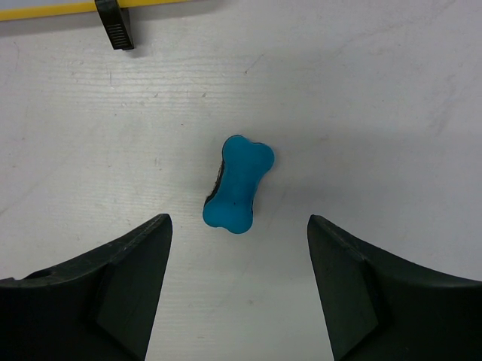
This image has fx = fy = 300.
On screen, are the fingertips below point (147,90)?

yes

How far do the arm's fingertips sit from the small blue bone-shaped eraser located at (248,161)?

0.074 meters

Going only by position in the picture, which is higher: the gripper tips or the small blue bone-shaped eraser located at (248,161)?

the small blue bone-shaped eraser located at (248,161)

